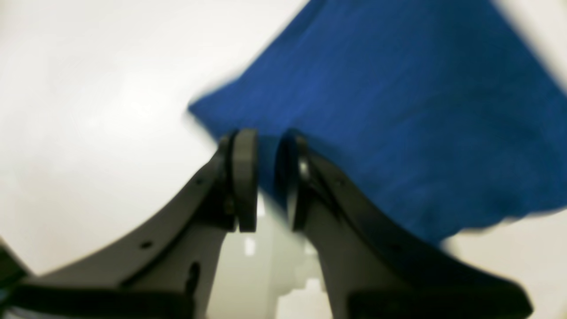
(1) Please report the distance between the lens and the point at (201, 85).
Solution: About 16 centimetres.
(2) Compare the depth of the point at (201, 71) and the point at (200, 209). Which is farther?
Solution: The point at (201, 71).
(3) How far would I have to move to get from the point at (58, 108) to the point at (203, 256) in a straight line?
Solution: About 17 centimetres.
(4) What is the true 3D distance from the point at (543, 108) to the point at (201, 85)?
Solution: About 22 centimetres.
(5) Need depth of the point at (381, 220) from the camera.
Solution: About 6 centimetres.
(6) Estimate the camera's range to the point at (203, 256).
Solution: About 8 centimetres.
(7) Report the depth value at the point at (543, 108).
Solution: About 15 centimetres.
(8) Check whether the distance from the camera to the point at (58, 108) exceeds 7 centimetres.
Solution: Yes.
